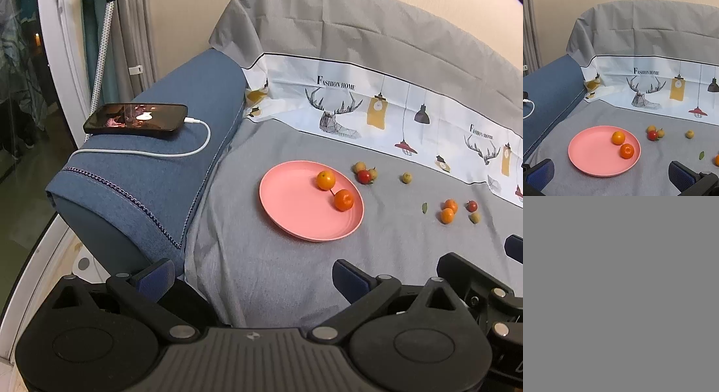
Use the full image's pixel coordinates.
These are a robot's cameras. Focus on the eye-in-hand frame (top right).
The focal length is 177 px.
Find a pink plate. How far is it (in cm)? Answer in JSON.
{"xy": [590, 153], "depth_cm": 49.0}
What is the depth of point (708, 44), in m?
0.642
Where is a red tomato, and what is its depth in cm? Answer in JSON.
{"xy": [652, 136], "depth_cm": 53.9}
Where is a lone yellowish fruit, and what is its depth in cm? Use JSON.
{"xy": [690, 134], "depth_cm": 53.2}
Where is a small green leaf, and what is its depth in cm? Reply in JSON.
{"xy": [701, 155], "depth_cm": 46.7}
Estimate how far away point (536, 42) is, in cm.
105.1
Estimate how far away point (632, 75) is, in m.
0.802
